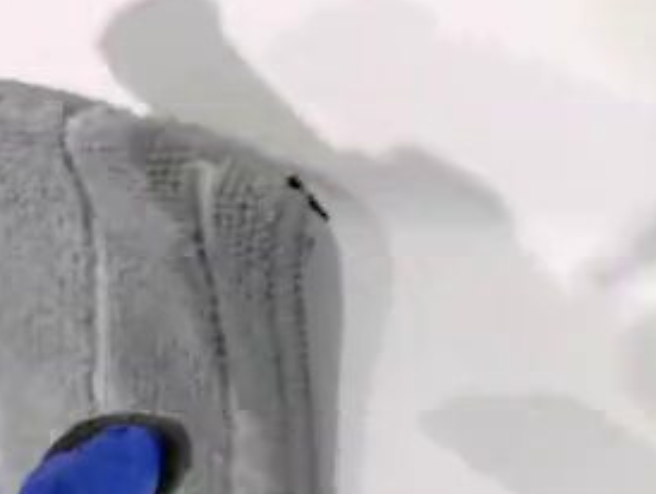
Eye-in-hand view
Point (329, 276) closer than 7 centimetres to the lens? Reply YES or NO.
NO

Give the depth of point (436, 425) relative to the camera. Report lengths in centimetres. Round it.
18 centimetres

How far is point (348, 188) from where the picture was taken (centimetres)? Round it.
17 centimetres

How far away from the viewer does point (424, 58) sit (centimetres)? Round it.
16 centimetres

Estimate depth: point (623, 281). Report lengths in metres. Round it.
0.16 metres

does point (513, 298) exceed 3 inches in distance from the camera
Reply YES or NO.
YES

